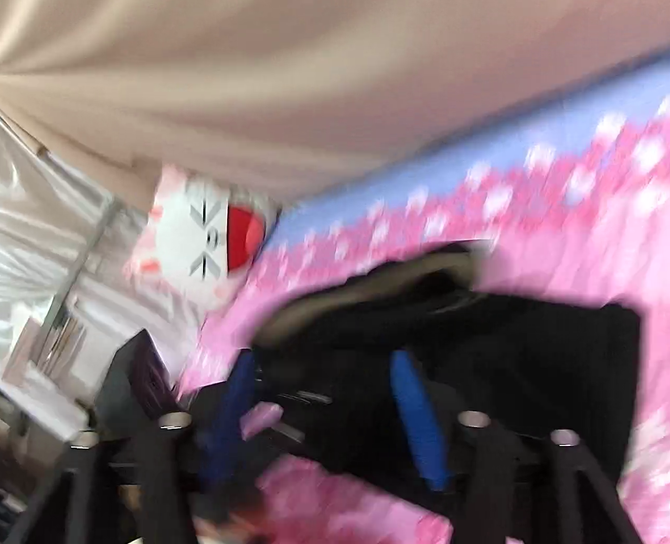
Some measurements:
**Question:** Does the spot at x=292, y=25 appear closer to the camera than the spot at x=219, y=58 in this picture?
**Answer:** Yes

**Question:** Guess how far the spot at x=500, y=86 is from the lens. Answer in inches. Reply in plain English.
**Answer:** Seen from the camera, the spot at x=500, y=86 lies at a depth of 10.9 inches.

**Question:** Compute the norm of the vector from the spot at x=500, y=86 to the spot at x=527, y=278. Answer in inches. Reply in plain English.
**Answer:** A straight line from the spot at x=500, y=86 to the spot at x=527, y=278 would be 8.0 inches long.

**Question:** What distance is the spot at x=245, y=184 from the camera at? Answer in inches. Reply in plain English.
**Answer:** Looking through the camera, the spot at x=245, y=184 is about 27.8 inches away.

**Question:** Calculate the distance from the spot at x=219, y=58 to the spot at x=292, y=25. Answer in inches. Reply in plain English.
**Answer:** The real-world distance between the spot at x=219, y=58 and the spot at x=292, y=25 is approximately 4.2 inches.

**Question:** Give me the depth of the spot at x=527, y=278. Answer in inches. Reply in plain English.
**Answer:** From the lens, the spot at x=527, y=278 is about 10.2 inches away.

